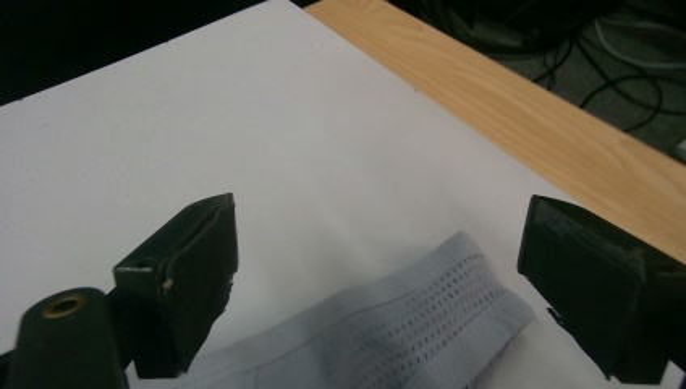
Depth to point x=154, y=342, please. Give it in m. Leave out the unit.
0.060
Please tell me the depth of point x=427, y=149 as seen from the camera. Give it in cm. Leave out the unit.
23.0
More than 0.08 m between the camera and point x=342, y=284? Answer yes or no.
Yes
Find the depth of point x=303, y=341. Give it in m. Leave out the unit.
0.163
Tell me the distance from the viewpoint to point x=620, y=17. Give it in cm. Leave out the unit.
143.4
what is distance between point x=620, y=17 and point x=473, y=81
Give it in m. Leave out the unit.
1.657
